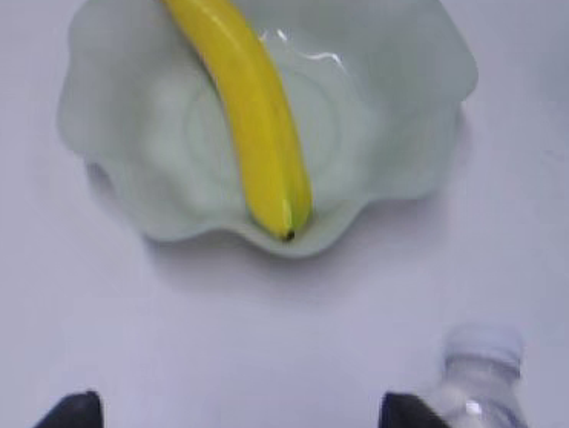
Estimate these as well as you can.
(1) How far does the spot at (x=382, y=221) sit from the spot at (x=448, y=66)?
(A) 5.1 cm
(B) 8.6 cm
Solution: B
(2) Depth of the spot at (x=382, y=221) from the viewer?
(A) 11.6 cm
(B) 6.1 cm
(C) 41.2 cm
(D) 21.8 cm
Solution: C
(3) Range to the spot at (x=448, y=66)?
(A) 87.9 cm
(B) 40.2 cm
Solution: B
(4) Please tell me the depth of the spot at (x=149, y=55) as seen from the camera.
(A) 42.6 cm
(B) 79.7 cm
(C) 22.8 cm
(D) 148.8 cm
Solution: A
